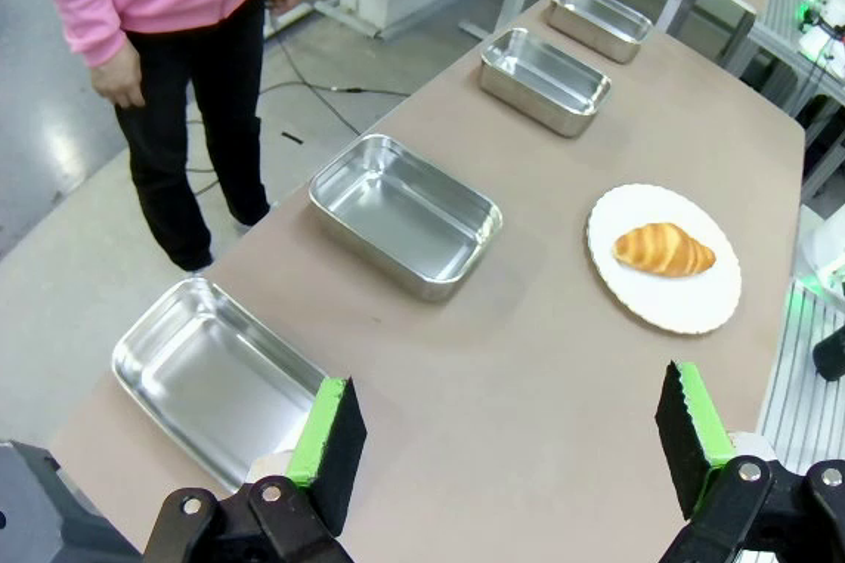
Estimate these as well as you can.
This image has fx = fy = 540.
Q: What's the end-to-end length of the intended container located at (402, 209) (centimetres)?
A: 19 cm
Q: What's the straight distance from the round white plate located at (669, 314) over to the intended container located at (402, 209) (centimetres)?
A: 33 cm
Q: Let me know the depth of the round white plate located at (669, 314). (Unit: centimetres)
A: 60 cm
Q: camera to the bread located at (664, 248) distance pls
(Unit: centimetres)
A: 61 cm
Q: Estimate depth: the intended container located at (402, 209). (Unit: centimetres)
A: 59 cm
